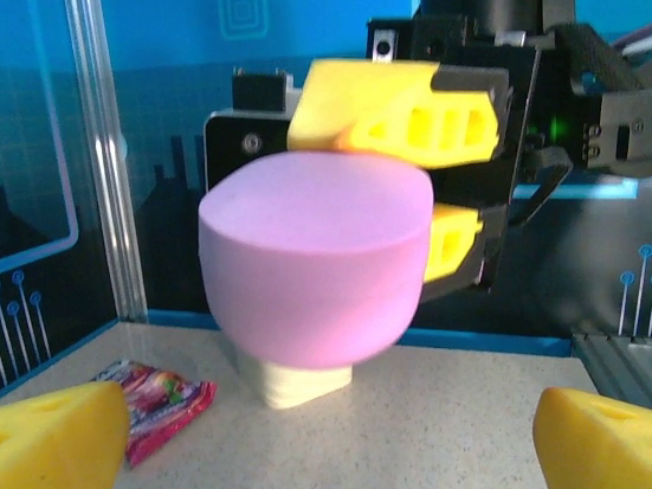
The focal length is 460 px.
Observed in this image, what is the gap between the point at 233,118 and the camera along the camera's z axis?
7.63 inches

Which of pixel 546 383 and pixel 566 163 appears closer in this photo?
pixel 566 163

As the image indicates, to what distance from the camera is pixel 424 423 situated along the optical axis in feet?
1.594

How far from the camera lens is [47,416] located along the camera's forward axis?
75mm

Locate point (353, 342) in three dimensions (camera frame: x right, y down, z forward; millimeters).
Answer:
(4, 16, 74)

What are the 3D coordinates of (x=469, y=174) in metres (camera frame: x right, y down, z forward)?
(0.051, -0.025, 0.163)

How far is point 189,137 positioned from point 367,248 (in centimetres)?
72.2

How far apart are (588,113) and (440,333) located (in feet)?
1.743

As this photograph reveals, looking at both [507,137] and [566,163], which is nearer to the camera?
[507,137]

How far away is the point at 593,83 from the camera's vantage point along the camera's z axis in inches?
9.15

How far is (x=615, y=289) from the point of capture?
63.3 cm

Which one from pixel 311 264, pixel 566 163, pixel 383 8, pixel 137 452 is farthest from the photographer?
pixel 383 8

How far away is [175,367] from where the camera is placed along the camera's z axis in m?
0.620

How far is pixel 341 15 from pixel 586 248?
46.3 centimetres

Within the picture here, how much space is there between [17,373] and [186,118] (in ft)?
1.446

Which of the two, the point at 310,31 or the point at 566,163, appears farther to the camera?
the point at 310,31

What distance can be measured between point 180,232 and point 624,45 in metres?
0.678

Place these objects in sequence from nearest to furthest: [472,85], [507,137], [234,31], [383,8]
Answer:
1. [472,85]
2. [507,137]
3. [383,8]
4. [234,31]

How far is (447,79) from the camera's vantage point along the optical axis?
0.115 meters

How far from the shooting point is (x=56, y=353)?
69.3 centimetres

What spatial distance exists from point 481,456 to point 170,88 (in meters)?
0.657

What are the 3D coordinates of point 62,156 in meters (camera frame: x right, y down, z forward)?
(-0.401, -0.133, 0.693)

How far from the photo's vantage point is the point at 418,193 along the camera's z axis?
0.085 meters
